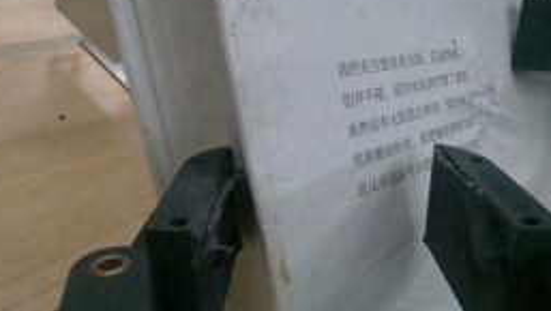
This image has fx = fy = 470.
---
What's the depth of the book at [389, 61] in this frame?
4.0 in.
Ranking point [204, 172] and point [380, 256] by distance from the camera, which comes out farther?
Point [380, 256].
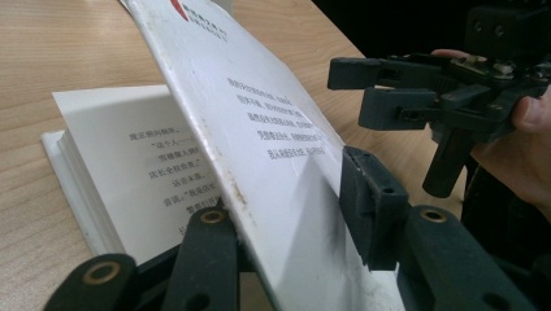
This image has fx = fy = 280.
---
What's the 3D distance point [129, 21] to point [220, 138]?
7.2 in.
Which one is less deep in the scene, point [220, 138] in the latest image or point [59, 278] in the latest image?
Point [220, 138] in the latest image.
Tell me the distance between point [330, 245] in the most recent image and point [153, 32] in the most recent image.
3.3 in.
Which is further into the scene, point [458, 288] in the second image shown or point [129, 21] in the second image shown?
Point [129, 21] in the second image shown.
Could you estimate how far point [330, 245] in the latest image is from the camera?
3.7 in.
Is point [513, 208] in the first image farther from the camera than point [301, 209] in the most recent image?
No.
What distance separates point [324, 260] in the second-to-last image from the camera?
3.7 in.
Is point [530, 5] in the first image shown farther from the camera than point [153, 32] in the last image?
Yes.
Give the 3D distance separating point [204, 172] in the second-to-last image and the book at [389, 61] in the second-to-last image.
1.9 in.
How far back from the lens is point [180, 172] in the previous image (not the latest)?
3.3 in.
